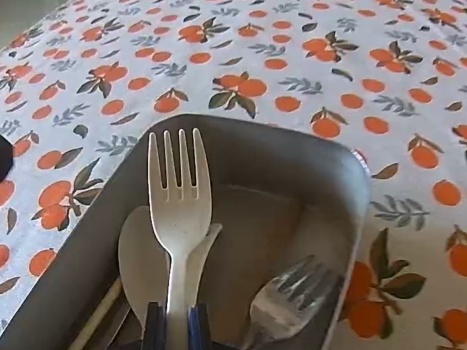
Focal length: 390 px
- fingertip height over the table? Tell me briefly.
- I'd estimate 64 mm.
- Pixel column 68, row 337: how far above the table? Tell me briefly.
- It's 19 mm up.
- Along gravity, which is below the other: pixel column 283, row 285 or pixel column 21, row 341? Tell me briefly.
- Pixel column 283, row 285 is lower.
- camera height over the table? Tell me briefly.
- It's 186 mm up.
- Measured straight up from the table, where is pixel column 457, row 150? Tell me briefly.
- Its height is 0 mm.
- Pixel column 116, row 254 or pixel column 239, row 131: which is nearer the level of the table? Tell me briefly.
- It's pixel column 116, row 254.
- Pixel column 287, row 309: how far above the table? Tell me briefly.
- It's 18 mm up.
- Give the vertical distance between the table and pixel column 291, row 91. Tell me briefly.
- It's 0 mm up.
